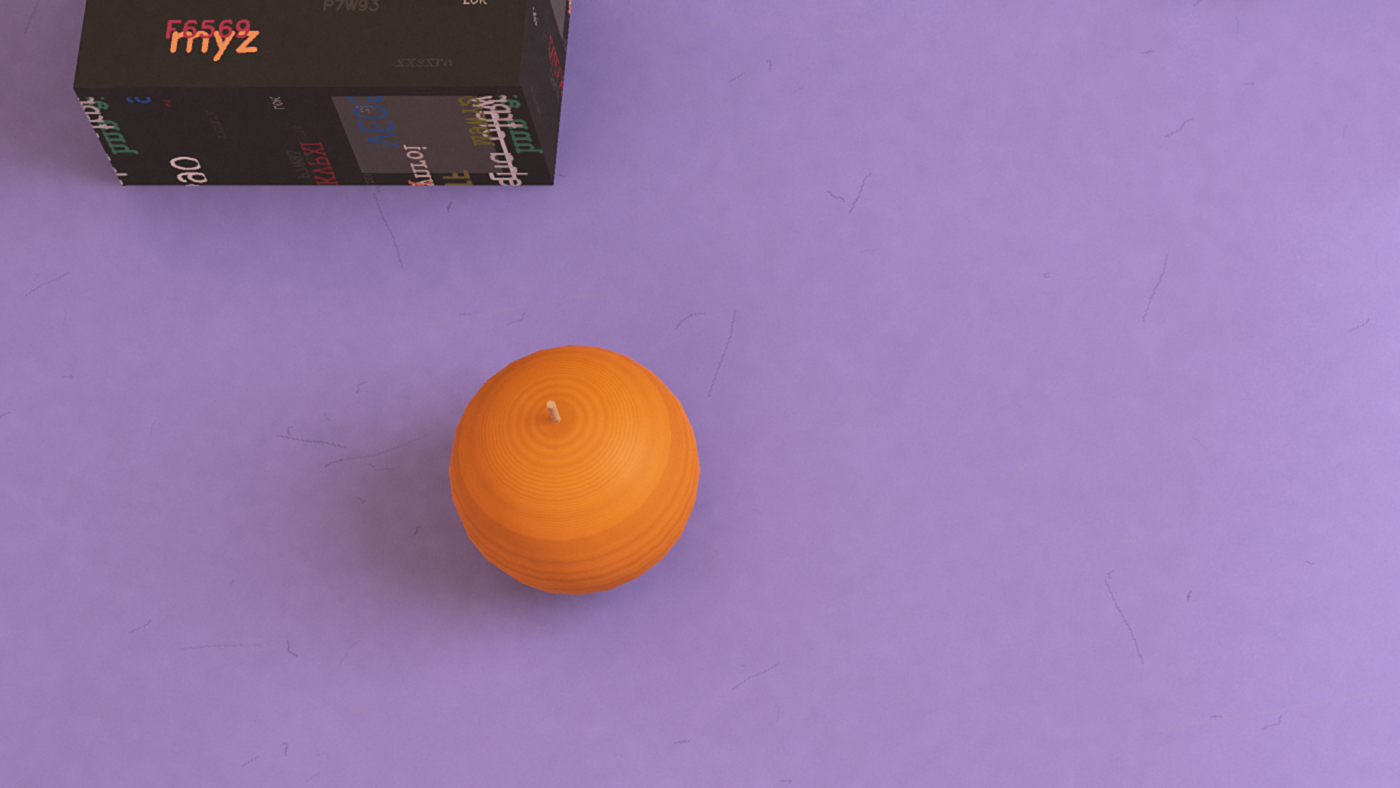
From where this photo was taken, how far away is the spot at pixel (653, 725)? 1.34 metres
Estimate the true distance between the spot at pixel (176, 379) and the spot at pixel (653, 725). 0.20 metres
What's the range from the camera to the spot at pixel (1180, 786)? 1.31 metres
